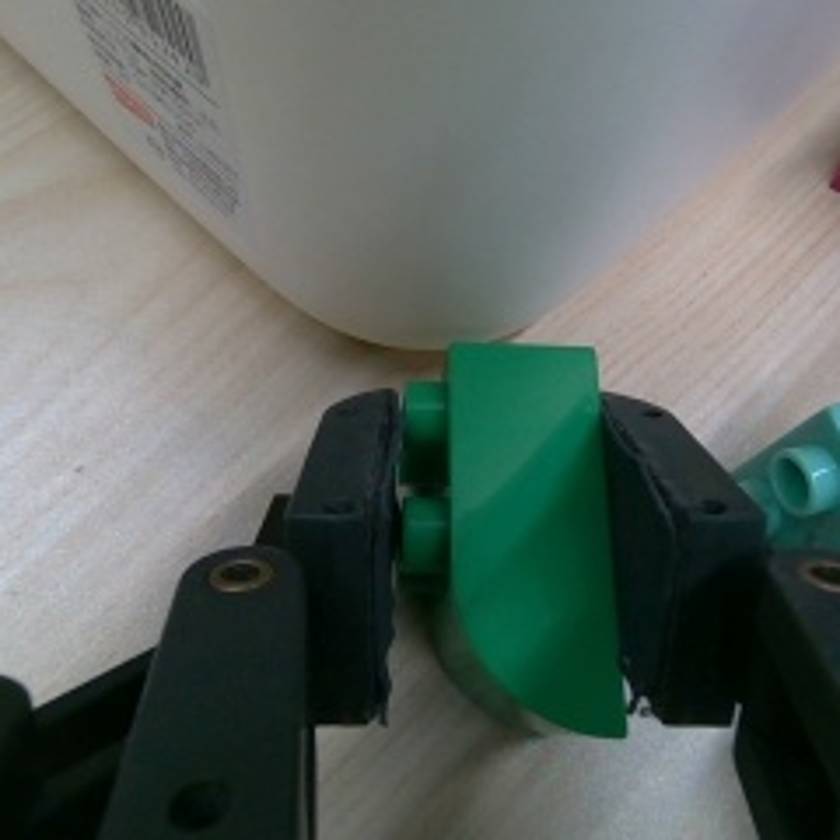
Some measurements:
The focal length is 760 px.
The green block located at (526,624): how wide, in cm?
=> 2.3 cm
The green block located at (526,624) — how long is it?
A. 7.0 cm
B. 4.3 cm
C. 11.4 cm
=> B. 4.3 cm
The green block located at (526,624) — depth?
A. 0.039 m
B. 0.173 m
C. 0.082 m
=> C. 0.082 m
